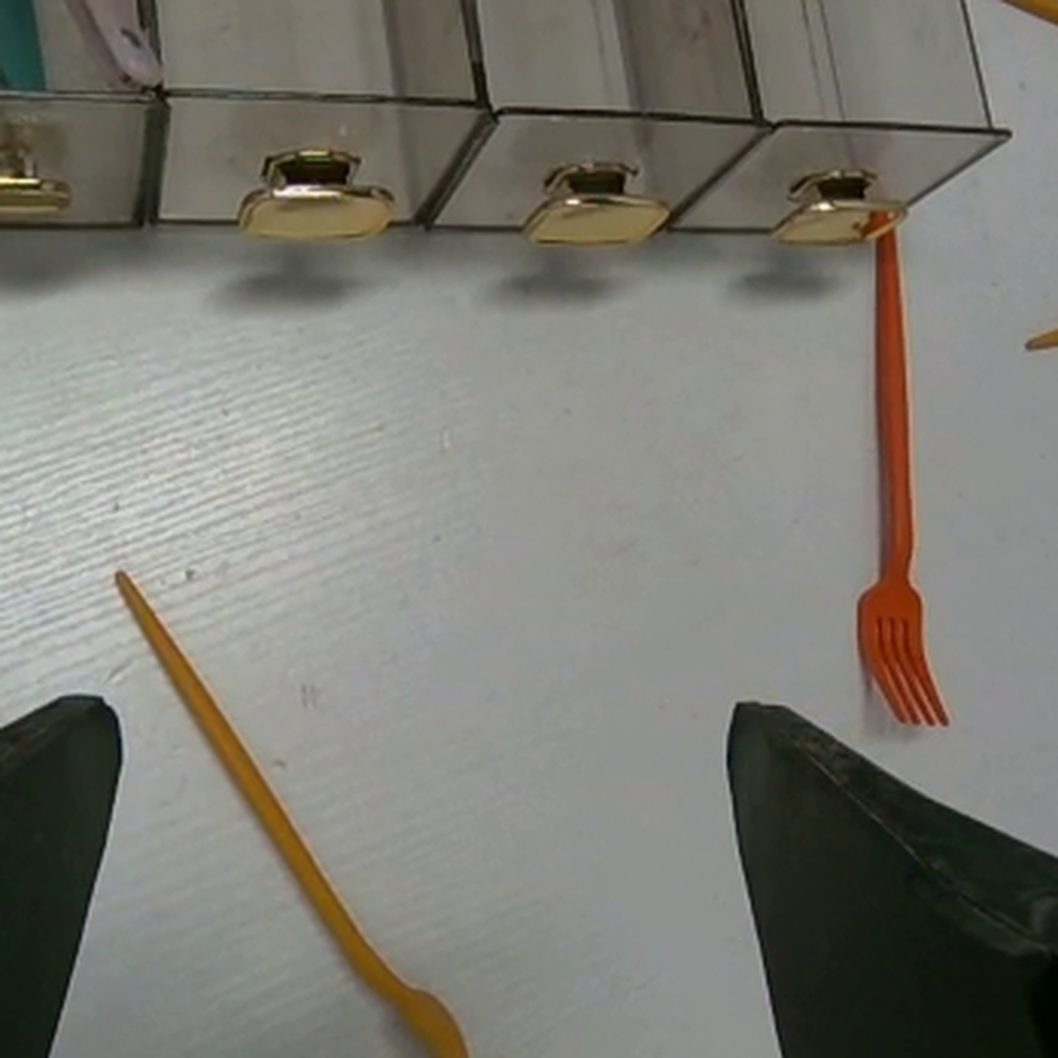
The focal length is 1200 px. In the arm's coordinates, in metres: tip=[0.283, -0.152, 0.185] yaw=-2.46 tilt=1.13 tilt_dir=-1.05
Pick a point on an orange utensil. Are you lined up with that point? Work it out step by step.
Orange utensil: pixel (892, 606)
Going straight down, the gripper lands at: (229, 794)
Gap right in the image ≈ 0.204 m
Gap up in the image ≈ 0.062 m
Image right, in the arm's axes = (cos(yaw), sin(yaw)) = (cos(-2.46), sin(-2.46)) = (-0.777, -0.630)
Image up, in the arm's axes = (-sin(yaw), cos(yaw)) = (0.630, -0.777)
Move = gap right × image right + gap up × image up = 0.204 × (-0.777, -0.630) + 0.062 × (0.630, -0.777) = (-0.119, -0.177) m
New position = tip + move = (0.283, -0.152) + (-0.119, -0.177) = (0.164, -0.329) m
Length of the move = √((-0.119)² + (-0.177)²) = 0.213 m
Lined up (within 0.02 m)? 0.213 ≥ 0.02, so no
